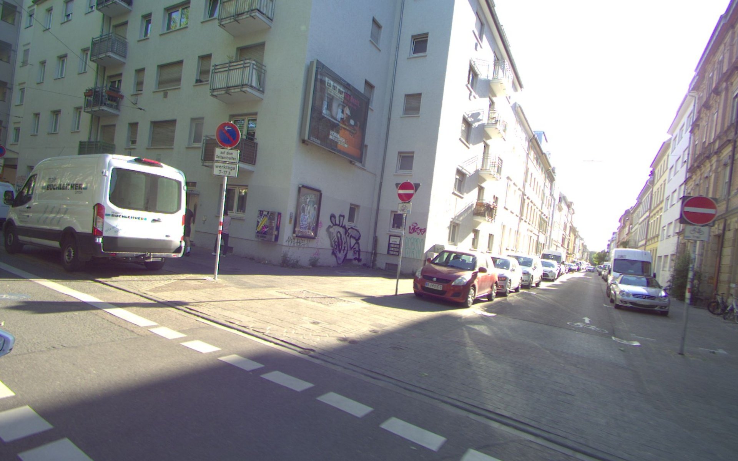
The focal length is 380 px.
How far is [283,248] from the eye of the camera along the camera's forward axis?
45.0 feet

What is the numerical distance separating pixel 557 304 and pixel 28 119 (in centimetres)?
3424

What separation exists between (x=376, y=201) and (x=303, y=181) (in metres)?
5.21

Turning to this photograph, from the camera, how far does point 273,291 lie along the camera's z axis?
8861mm

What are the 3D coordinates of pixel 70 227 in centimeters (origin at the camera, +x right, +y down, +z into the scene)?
(-642, -28, 810)

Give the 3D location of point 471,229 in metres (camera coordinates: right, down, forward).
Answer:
(6.17, -0.68, 23.15)

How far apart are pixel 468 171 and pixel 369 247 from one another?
744 centimetres

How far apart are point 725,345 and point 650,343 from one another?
99.3 inches

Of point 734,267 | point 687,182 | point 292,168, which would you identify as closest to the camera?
point 292,168

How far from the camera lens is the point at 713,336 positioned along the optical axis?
10620mm

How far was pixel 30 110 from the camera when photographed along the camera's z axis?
2590 cm

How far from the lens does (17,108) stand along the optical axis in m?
27.6

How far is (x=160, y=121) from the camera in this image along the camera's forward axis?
18.1m

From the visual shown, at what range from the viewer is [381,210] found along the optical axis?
18.4m

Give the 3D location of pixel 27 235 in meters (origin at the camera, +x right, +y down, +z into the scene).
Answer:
(-8.34, -0.13, 9.21)

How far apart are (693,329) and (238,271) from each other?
546 inches

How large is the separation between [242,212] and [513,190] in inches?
976

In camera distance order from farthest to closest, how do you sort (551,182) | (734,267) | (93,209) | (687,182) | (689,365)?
(551,182) > (687,182) > (734,267) > (93,209) > (689,365)

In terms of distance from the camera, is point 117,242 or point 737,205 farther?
point 737,205

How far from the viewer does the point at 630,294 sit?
14.7 metres

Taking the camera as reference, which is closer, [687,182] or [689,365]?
[689,365]

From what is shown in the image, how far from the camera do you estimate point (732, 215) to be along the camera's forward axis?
17361mm

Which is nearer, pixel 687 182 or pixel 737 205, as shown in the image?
pixel 737 205
